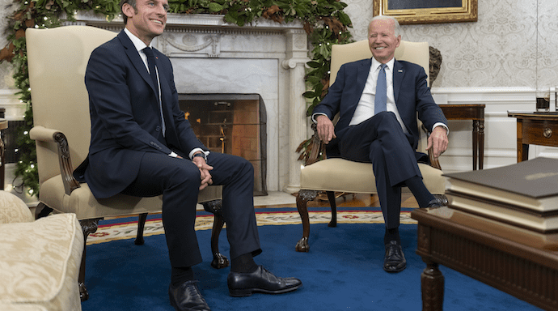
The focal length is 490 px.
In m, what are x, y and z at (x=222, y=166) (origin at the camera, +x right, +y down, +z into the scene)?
(-0.23, 0.05, 2.04)

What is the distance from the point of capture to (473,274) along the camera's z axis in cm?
103

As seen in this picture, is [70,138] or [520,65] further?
[520,65]

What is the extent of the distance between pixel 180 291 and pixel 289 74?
2785 mm

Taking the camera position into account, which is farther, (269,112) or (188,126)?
(269,112)

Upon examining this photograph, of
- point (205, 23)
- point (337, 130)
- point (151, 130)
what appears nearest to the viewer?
point (151, 130)

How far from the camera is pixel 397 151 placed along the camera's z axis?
7.59 feet

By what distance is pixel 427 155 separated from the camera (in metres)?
2.62

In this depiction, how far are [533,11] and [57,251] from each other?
4.69 m

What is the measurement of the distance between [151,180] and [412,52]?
1.87 metres

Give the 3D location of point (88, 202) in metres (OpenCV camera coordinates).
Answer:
(-0.74, 0.18, 1.91)

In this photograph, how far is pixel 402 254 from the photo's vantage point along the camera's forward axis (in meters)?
2.31

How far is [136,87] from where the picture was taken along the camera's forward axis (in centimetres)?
203

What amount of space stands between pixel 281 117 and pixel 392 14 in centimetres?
137

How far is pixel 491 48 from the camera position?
4.48 m

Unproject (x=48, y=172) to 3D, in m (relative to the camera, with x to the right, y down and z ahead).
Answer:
(-1.05, 0.08, 2.24)

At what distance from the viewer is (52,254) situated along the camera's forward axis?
75 cm

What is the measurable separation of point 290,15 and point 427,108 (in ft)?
5.57

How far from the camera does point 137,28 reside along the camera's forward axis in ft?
6.94

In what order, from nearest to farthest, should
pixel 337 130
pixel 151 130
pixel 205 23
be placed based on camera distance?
pixel 151 130 → pixel 337 130 → pixel 205 23

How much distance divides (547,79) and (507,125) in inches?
20.1

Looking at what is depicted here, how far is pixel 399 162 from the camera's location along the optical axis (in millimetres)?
2299

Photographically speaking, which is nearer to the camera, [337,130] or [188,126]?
[188,126]
